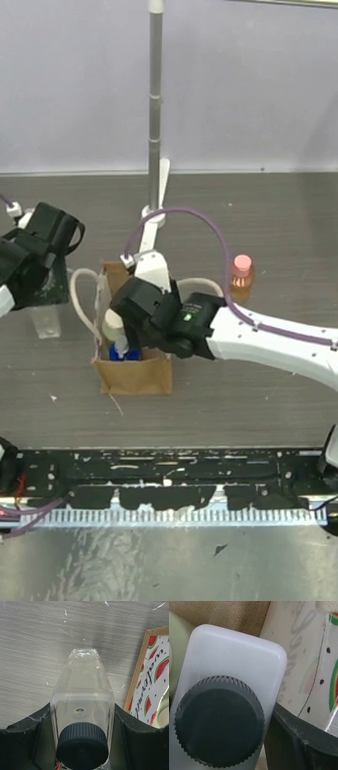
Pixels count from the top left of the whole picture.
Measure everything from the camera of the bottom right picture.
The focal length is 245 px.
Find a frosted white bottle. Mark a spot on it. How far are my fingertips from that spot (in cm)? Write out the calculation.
Where the fingertips would meet: at (214, 702), depth ~ 14.9 cm
Frosted white bottle: at (231, 654), depth ~ 10.4 cm
Ahead = object depth - fingertip depth = 10.4 - 14.9 = -4.5 cm
Right of the fingertips ~ 0.8 cm
Down from the fingertips ~ -2.6 cm
Straight-line distance = sqrt(ahead**2 + right**2 + down**2) = sqrt((-4.5)**2 + 0.8**2 + (-2.6)**2) = 5.3 cm
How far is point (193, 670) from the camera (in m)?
0.106
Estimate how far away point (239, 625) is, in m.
0.264
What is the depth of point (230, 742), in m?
0.094
